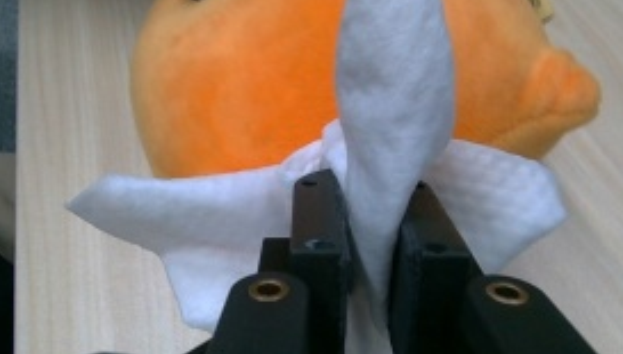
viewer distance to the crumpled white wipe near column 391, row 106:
7.5cm
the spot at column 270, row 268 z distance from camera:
7.9cm
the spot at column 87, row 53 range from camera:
25.0cm
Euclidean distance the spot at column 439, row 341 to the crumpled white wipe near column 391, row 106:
3.6cm
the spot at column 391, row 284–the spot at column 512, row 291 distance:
2.2cm
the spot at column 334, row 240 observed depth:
7.4cm
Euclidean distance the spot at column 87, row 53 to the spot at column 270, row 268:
21.6cm
